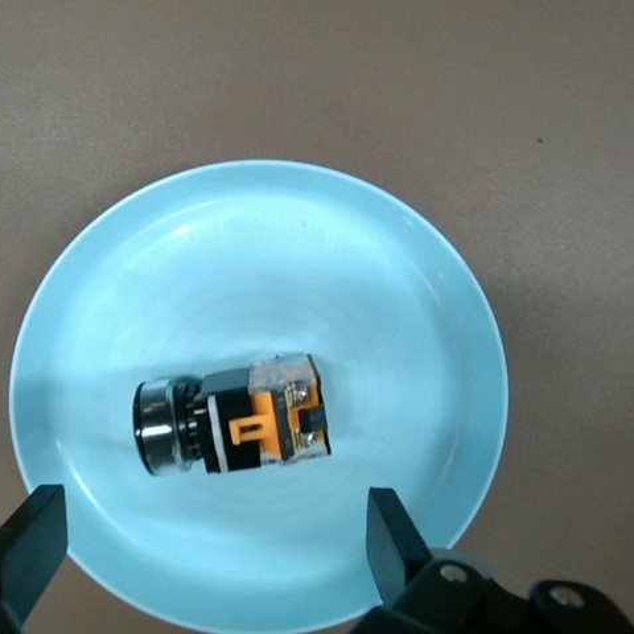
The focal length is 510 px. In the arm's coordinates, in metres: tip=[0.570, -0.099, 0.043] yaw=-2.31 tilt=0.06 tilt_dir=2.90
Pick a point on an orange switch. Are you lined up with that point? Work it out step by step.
Orange switch: pixel (234, 423)
Spot straight below the gripper: (220, 454)
Error right in the picture ≈ 0.007 m
Error up in the picture ≈ 0.027 m
Picture right, in the arm's axes = (cos(yaw), sin(yaw)) = (cos(-2.31), sin(-2.31)) = (-0.674, -0.739)
Picture up, in the arm's axes = (-sin(yaw), cos(yaw)) = (0.739, -0.674)
Move = error right * picture right + error up * picture up = 0.007 * (-0.674, -0.739) + 0.027 * (0.739, -0.674) = (0.015, -0.023) m
Goal = tip + move = (0.570, -0.099) + (0.015, -0.023) = (0.585, -0.122) m
Length of the move = sqrt(0.015^2 + (-0.023)^2) = 0.027 m
Lined up (within 0.02 m)? 0.027 >= 0.02, so no
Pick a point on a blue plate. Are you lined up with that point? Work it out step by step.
Blue plate: pixel (258, 238)
Spot straight below the gripper: (220, 454)
Error right in the picture ≈ 0.017 m
Error up in the picture ≈ 0.088 m
Picture right, in the arm's axes = (cos(yaw), sin(yaw)) = (cos(-2.31), sin(-2.31)) = (-0.674, -0.739)
Picture up, in the arm's axes = (-sin(yaw), cos(yaw)) = (0.739, -0.674)
Move = error right * picture right + error up * picture up = 0.017 * (-0.674, -0.739) + 0.088 * (0.739, -0.674) = (0.054, -0.072) m
Goal = tip + move = (0.570, -0.099) + (0.054, -0.072) = (0.624, -0.171) m
Length of the move = sqrt(0.054^2 + (-0.072)^2) = 0.090 m
Lined up (within 0.02 m)? 0.090 >= 0.02, so no
